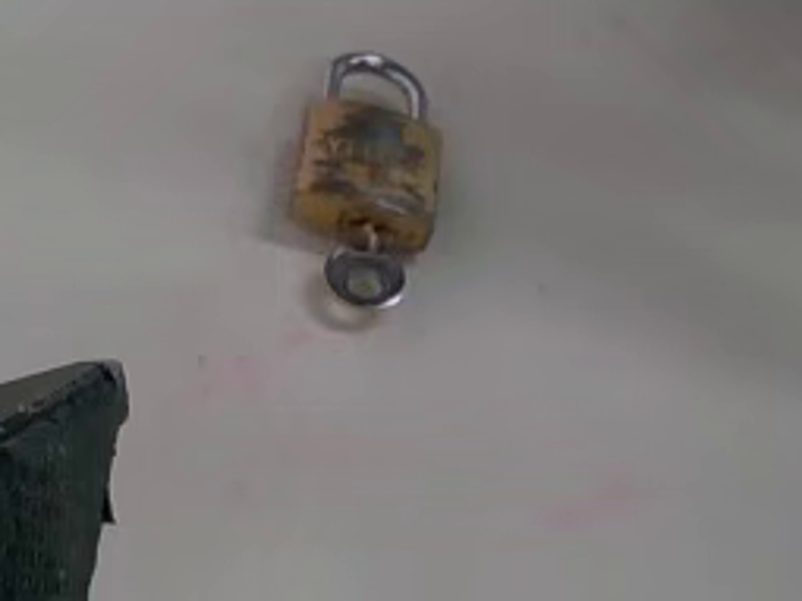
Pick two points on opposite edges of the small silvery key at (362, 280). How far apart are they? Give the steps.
Real size: about 1.2 cm
Opposite edges: (325, 280), (404, 280)
Size in the image = 404 - 325 = 79 px
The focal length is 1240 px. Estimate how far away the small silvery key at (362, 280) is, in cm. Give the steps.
Distance = focal length * real size / size in the image = 1240 * 1.2 / 79 = 18.8 cm
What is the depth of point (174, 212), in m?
0.18
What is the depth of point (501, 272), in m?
0.19
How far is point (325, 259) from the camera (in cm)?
18.2
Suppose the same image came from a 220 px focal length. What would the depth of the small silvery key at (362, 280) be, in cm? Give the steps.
Distance = focal length * real size / size in the image = 220 * 1.2 / 79 = 3.3 cm
